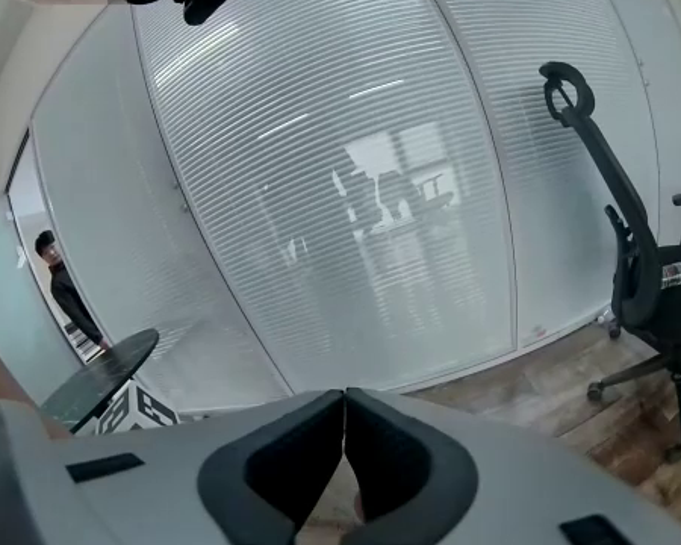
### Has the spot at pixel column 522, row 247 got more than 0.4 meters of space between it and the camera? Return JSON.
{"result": true}

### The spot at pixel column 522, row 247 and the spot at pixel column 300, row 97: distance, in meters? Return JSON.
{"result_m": 0.931}

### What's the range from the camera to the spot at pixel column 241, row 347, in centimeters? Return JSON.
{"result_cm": 96.4}

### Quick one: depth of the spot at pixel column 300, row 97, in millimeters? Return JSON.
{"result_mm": 620}

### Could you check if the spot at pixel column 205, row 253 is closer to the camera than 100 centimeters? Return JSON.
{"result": true}

